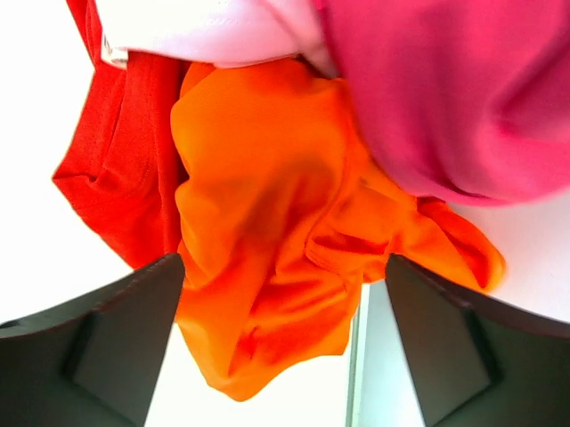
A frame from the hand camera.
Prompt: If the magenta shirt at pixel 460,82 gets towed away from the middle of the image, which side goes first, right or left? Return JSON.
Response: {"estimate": "right"}

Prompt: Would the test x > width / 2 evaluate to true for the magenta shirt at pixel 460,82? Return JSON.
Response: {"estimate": "yes"}

